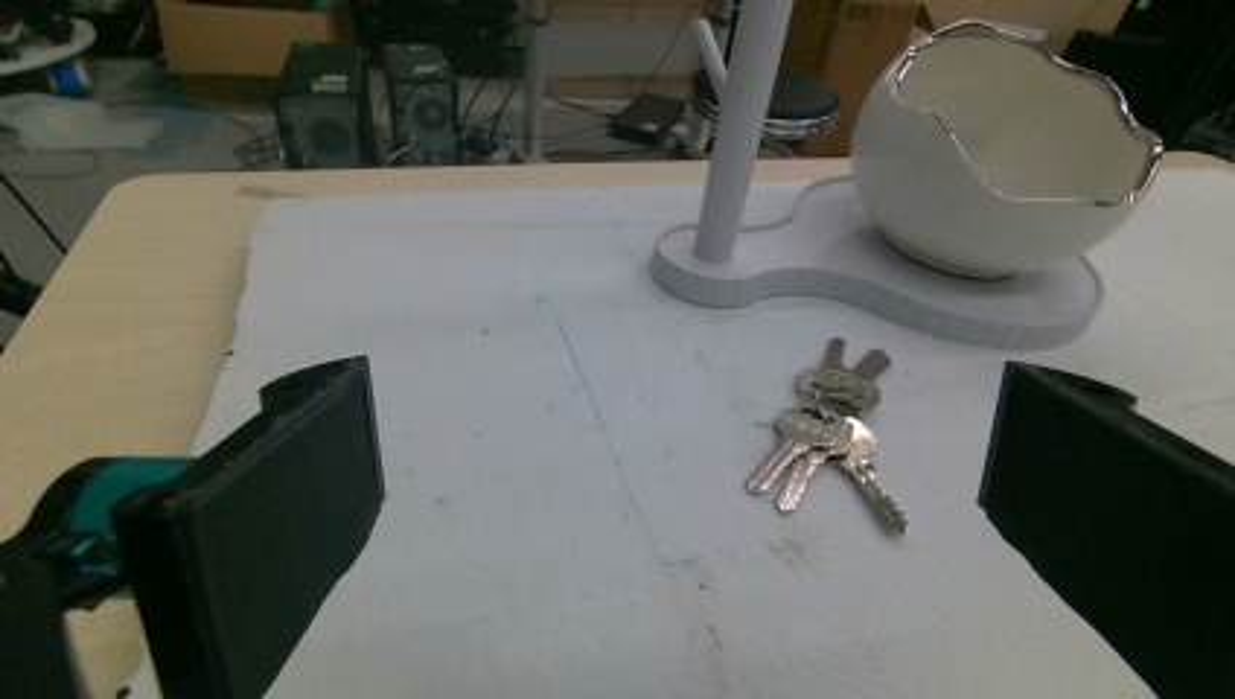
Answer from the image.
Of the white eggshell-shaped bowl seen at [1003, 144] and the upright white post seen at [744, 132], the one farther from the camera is the white eggshell-shaped bowl.
